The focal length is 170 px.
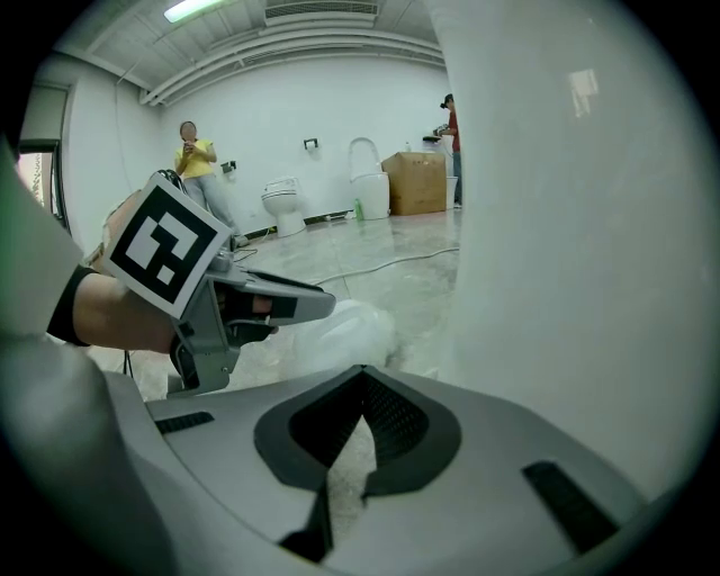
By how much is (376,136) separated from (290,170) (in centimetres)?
124.6

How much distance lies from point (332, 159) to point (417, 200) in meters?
1.28

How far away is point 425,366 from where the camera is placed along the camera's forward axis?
21.7cm

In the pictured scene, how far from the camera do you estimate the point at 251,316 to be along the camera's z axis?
0.12 m

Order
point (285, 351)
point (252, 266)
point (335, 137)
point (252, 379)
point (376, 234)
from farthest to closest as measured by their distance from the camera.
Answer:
1. point (335, 137)
2. point (376, 234)
3. point (252, 266)
4. point (285, 351)
5. point (252, 379)

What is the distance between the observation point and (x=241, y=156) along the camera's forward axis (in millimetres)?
1646

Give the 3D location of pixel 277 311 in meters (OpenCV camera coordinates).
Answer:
(-0.071, 0.023, 0.134)

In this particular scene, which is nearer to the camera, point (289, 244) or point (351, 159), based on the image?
point (289, 244)

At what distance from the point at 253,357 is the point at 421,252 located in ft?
1.97

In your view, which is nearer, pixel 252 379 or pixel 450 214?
pixel 252 379

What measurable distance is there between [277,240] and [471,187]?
161.1 centimetres

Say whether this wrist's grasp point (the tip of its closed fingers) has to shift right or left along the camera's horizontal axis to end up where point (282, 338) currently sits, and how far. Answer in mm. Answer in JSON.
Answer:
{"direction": "left", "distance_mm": 145}

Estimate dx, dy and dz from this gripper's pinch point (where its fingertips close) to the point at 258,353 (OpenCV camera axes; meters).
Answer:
(-0.182, 0.075, 0.164)

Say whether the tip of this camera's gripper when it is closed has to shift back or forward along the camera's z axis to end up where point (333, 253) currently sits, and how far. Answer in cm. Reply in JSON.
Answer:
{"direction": "forward", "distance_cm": 65.0}

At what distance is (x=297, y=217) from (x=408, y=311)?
1745 mm

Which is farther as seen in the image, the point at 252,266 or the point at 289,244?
the point at 289,244

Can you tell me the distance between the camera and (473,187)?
0.10 meters

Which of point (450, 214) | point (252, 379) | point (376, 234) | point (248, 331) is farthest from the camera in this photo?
point (450, 214)

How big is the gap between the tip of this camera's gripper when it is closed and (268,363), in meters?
0.22

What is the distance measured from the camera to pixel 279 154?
1.76 metres

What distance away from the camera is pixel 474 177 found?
0.10 meters

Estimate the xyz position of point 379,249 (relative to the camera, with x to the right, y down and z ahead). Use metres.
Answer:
(0.078, -0.150, 0.716)

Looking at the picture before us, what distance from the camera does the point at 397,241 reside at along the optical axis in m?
0.80

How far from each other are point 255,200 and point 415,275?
95.64 inches

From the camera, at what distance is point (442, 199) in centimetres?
166.0

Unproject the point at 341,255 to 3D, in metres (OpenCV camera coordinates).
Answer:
(-0.084, -0.119, 0.702)

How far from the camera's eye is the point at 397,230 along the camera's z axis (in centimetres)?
102.9
